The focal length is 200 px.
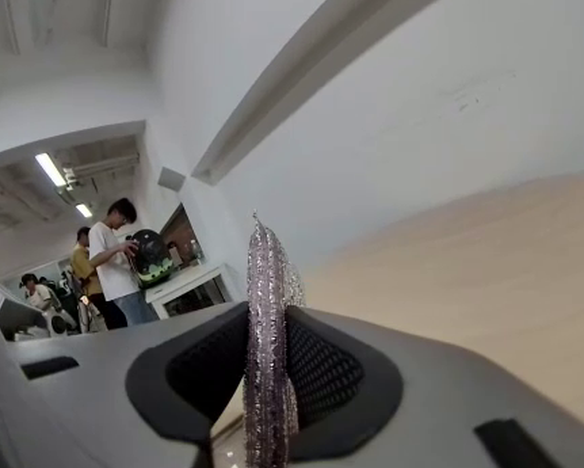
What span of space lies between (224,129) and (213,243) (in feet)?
3.088

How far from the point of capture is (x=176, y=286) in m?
1.346

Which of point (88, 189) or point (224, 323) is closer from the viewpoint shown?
point (224, 323)

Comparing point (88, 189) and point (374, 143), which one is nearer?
point (374, 143)

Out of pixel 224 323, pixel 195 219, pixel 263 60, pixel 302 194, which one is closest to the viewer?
pixel 224 323

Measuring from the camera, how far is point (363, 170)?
74.7 cm

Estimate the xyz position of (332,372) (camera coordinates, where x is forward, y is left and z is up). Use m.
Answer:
(0.072, -0.016, -0.052)

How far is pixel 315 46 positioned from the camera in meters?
0.596

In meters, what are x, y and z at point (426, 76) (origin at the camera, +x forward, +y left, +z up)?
(0.457, -0.430, 0.456)

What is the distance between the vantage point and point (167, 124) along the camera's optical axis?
1.503 metres

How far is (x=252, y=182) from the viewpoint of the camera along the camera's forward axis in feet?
4.063

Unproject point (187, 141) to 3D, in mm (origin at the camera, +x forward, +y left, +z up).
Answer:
(1344, 808, 699)

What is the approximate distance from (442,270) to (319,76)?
30.76 inches

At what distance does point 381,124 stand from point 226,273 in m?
1.433

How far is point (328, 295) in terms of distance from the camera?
48.6 centimetres

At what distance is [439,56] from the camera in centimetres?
39.9

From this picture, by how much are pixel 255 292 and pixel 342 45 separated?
2.819 feet

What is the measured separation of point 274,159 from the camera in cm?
103.3

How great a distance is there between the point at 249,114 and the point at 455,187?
1.016 m

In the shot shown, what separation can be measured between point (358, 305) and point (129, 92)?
7.792 ft

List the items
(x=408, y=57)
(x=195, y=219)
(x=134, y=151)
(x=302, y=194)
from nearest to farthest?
(x=408, y=57) → (x=302, y=194) → (x=195, y=219) → (x=134, y=151)

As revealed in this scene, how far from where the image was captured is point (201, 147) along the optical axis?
48.35 inches

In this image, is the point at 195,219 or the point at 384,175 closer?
the point at 384,175
